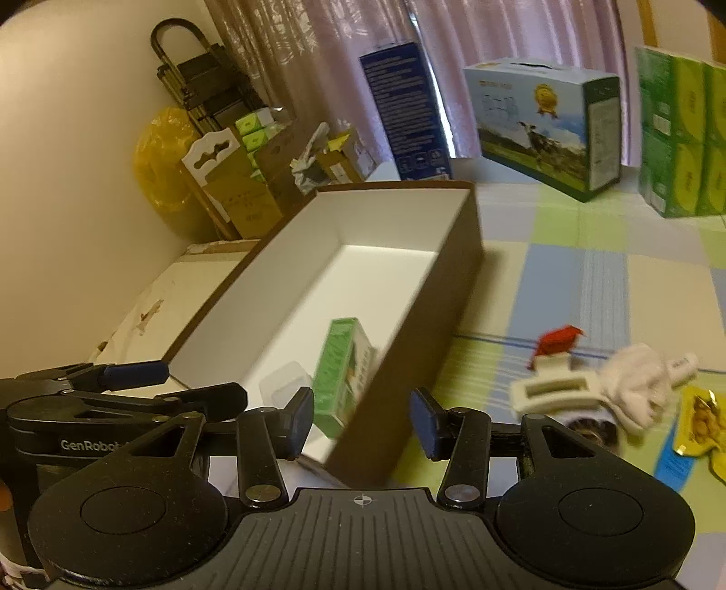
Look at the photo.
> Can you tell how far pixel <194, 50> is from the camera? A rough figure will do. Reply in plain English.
130 cm from the camera.
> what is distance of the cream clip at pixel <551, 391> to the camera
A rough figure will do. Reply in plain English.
Roughly 27 cm from the viewpoint.
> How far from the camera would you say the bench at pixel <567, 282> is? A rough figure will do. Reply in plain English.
I'd say 37 cm.
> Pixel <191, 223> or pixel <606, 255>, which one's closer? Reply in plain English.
The closer one is pixel <606, 255>.
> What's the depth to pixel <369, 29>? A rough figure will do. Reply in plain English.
Pixel <369, 29> sits about 112 cm away.
